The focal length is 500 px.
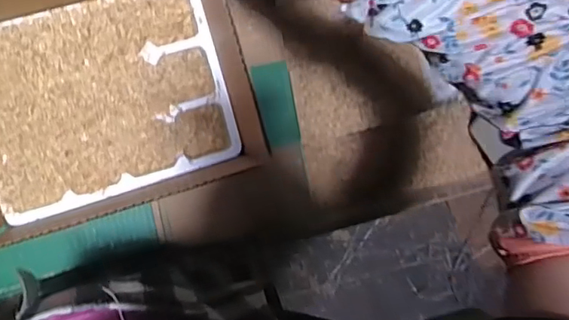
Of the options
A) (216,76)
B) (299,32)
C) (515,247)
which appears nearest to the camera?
(515,247)

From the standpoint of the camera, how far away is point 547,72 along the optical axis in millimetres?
308

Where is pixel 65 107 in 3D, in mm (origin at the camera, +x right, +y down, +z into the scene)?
(-206, -50, 452)

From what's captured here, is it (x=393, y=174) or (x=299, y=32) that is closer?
(x=299, y=32)

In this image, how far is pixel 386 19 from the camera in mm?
322

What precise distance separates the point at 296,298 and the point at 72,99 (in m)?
1.187

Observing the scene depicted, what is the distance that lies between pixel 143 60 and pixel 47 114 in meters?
0.104

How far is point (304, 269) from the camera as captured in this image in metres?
1.518

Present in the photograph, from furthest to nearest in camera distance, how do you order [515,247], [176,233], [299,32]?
[299,32] > [176,233] > [515,247]

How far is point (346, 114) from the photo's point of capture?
684mm

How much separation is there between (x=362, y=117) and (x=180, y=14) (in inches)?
11.88

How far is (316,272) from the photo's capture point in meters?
1.543

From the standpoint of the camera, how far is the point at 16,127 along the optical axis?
1.440 feet

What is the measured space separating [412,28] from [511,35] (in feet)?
0.173

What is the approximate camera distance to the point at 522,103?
32.1 centimetres

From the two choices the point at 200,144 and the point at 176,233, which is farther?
the point at 176,233

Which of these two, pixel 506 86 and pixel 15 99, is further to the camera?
pixel 15 99

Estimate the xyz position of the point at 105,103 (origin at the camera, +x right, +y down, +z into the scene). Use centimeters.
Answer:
(-17.1, -5.4, 46.4)

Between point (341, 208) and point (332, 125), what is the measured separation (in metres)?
0.174

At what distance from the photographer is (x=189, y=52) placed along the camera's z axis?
494 mm

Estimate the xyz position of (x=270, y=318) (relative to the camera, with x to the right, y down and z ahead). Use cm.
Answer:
(-0.9, 10.1, 32.0)

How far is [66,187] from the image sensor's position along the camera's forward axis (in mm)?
460

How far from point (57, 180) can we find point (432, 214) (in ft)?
4.309
